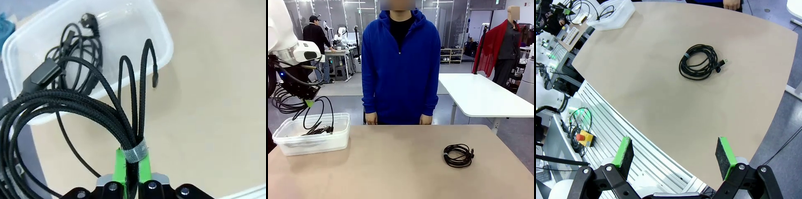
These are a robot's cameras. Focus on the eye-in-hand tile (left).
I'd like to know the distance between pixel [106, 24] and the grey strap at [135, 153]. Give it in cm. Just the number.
39.3
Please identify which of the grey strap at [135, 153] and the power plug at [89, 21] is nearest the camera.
grey strap
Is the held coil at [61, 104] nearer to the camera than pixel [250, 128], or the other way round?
held coil at [61, 104]
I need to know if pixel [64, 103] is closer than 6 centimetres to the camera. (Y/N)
N
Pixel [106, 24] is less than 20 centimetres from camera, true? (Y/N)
N
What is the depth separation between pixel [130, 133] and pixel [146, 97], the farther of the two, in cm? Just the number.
31.9
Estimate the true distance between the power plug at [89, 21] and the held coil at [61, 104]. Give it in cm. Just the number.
33.8
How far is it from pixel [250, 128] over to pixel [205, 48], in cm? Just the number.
21.7
